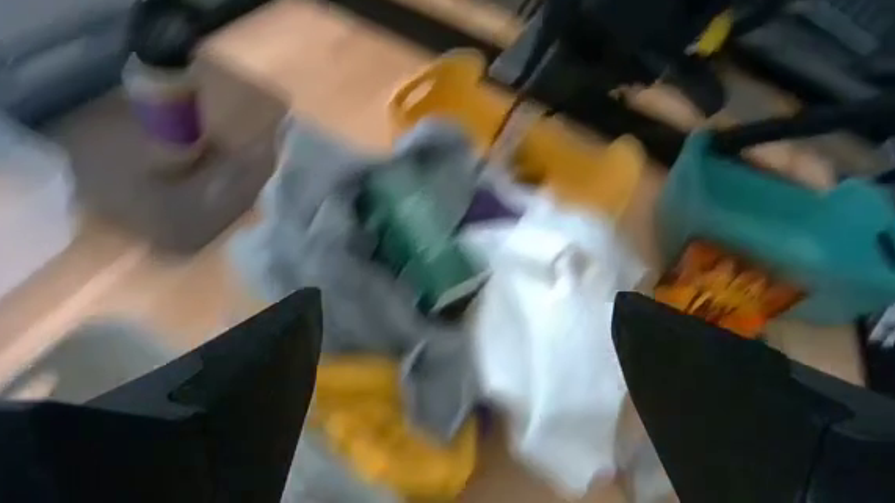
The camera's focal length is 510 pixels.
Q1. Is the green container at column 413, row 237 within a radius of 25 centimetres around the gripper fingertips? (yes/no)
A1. Yes.

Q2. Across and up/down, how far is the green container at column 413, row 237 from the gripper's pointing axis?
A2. Left: 0.9 centimetres, then down: 3.6 centimetres.

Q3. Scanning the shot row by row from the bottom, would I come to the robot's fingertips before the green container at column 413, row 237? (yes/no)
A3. Yes.

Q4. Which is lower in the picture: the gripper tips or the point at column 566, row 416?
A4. The point at column 566, row 416.

